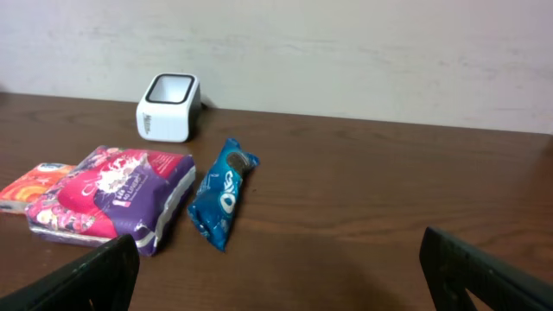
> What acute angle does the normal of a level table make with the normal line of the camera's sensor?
Approximately 58 degrees
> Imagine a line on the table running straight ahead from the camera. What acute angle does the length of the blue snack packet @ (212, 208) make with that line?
Approximately 7 degrees
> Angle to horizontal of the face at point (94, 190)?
Approximately 4 degrees
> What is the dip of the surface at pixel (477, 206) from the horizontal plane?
Approximately 0 degrees
